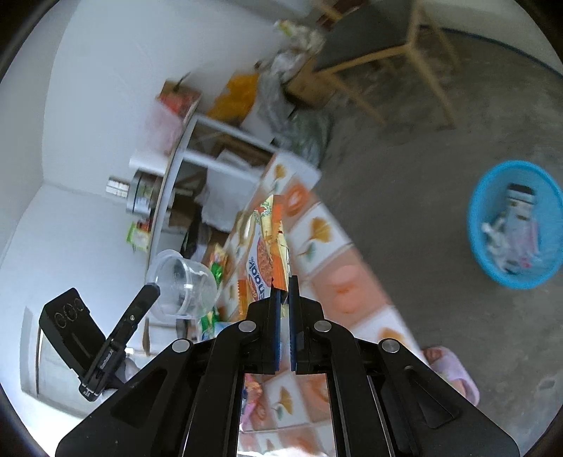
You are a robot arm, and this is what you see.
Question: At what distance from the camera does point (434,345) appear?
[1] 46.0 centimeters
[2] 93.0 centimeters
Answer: 1

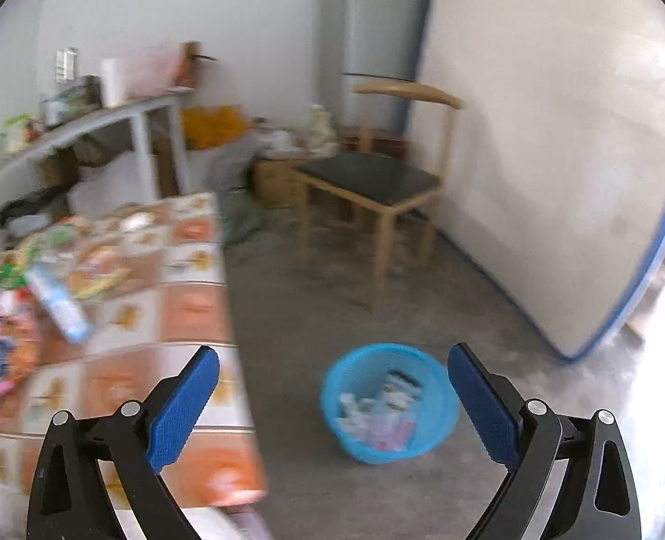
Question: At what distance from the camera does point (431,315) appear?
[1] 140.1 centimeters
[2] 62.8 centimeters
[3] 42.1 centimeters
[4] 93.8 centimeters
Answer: 4

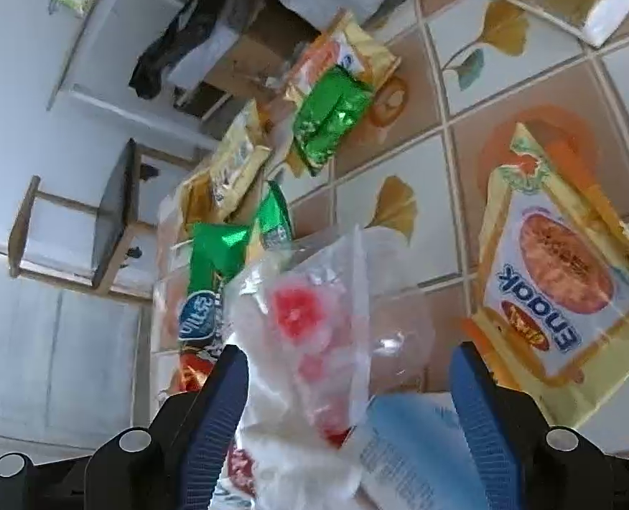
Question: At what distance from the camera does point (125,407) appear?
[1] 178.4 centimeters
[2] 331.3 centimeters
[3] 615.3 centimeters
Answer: 1

